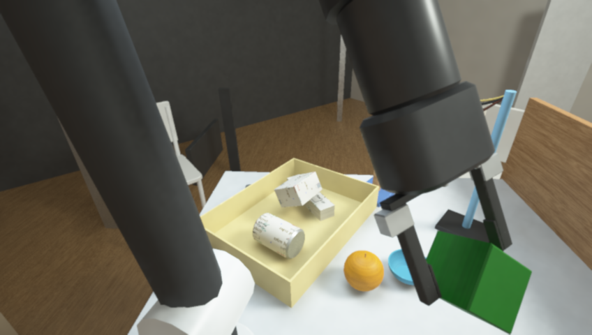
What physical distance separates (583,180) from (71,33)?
94.9 cm

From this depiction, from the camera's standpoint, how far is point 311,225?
798 mm

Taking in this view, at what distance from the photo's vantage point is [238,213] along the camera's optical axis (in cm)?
83.3

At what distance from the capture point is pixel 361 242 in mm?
741

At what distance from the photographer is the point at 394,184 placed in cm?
21.4

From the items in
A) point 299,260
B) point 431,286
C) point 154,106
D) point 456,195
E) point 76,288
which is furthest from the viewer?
point 76,288

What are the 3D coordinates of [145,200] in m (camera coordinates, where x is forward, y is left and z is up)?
(0.288, 0.146, -0.032)

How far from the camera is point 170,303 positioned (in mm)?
345

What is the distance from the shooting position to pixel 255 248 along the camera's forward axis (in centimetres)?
72.8

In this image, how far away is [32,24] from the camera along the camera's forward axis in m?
0.215

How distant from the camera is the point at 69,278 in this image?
1758 millimetres

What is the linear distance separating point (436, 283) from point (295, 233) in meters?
0.458

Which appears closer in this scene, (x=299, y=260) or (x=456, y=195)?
(x=299, y=260)

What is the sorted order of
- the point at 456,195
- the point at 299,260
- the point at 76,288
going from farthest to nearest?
1. the point at 76,288
2. the point at 456,195
3. the point at 299,260

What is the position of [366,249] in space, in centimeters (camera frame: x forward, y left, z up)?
(72.0, -17.0, -19.9)

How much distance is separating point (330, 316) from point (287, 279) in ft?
0.372

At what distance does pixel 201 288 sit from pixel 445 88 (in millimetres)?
327

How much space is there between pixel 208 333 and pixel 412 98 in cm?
33.3

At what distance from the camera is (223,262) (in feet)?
1.352

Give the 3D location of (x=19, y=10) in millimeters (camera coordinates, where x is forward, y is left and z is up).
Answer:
(211, 197, 112)

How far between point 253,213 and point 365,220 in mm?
316

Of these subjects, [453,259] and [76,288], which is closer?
[453,259]
